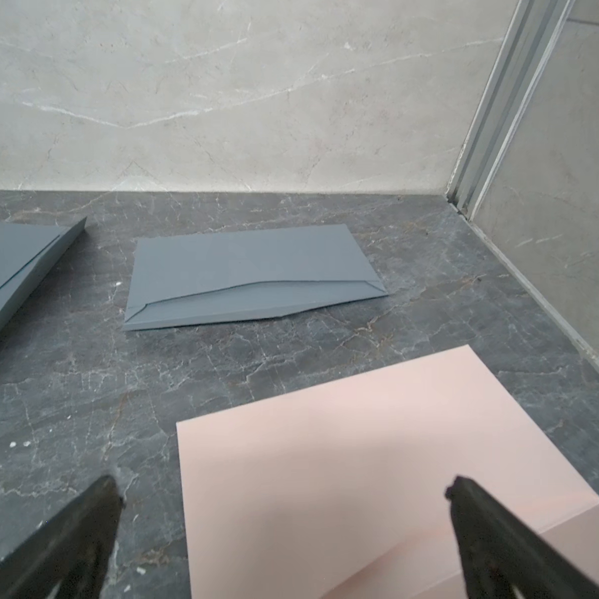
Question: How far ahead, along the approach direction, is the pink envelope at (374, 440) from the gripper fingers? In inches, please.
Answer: ~3.3 in

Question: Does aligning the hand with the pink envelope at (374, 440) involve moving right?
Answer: yes

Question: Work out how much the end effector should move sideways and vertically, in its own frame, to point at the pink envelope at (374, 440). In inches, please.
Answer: 1.9 in to the right, 2.9 in down

